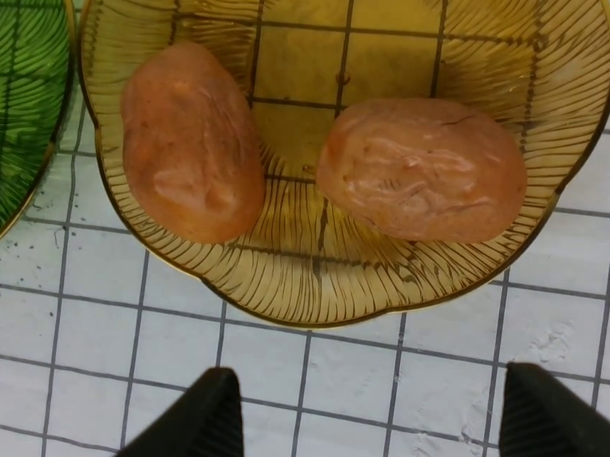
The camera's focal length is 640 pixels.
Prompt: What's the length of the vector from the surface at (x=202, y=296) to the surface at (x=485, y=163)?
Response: Approximately 170 millimetres.

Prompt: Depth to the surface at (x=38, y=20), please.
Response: Approximately 378 millimetres.

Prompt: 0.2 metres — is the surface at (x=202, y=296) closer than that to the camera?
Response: No.

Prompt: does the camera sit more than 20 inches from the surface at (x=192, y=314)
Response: No.

